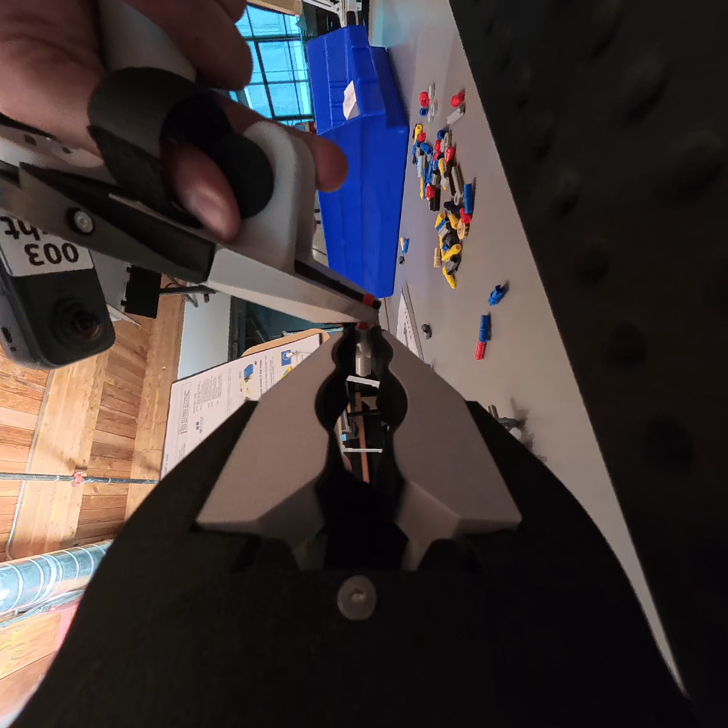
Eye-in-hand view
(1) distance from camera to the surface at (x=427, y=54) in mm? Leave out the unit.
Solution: 264
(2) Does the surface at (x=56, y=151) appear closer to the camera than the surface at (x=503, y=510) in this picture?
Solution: no
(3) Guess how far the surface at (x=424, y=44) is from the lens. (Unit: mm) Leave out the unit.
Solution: 268
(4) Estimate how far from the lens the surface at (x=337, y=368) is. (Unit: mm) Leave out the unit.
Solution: 109
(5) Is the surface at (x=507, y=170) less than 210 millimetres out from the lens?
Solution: yes
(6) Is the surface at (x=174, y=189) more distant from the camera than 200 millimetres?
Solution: no
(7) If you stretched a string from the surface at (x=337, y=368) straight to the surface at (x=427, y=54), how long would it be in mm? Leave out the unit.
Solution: 296
